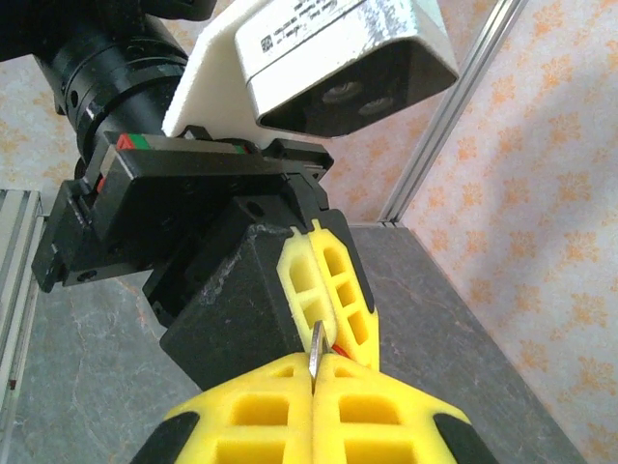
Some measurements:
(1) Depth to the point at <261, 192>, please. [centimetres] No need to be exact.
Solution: approx. 12 centimetres
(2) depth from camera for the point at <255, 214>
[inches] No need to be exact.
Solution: approx. 4 inches
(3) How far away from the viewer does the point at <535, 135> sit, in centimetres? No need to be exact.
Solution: approx. 64 centimetres
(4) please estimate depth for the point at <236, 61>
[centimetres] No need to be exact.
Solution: approx. 10 centimetres
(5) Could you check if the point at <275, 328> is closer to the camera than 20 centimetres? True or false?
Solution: true
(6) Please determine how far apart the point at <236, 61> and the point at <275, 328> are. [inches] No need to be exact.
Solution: approx. 3 inches
